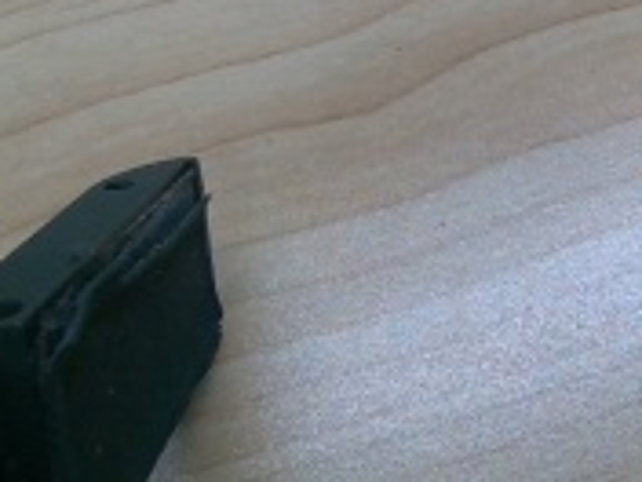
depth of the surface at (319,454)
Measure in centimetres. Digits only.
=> 10.1
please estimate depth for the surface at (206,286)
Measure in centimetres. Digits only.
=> 9.8
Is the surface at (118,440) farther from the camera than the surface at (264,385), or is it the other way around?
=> surface at (264,385)
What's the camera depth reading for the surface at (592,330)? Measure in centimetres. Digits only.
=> 10.1
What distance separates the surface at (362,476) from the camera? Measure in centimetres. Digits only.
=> 9.9
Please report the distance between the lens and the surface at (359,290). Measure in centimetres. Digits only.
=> 10.8
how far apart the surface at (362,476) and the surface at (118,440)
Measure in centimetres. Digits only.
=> 3.3
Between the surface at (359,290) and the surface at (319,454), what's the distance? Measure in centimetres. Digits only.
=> 2.2
